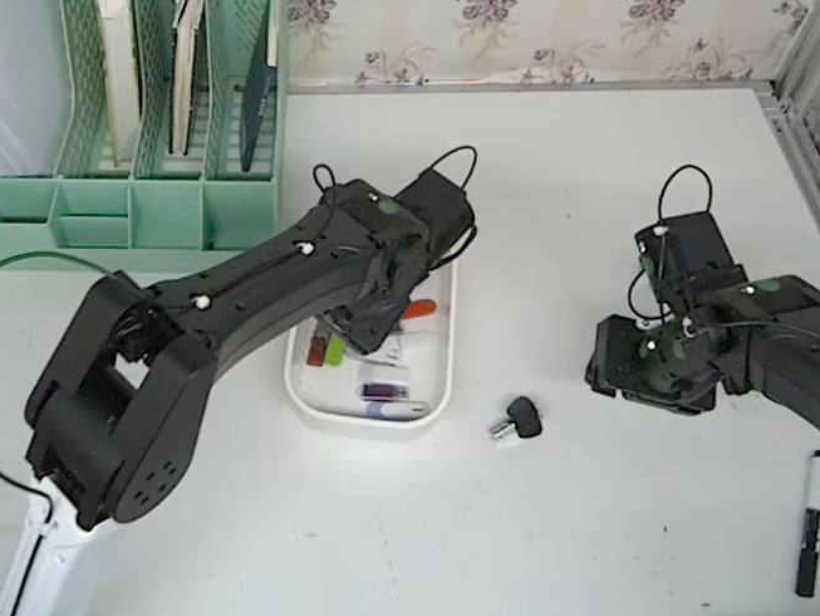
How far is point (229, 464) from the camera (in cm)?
93.1
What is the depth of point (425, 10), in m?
1.19
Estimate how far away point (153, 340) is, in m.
0.57
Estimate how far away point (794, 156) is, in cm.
119.6
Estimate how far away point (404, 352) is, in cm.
97.9
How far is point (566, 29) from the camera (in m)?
1.23
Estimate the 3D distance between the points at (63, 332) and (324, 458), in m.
0.43
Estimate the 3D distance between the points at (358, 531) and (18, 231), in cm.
48.1
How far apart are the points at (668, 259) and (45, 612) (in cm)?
52.1
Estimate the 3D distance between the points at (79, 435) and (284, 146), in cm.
66.3
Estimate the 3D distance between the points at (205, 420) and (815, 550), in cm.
62.3
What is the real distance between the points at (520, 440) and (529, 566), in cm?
11.9
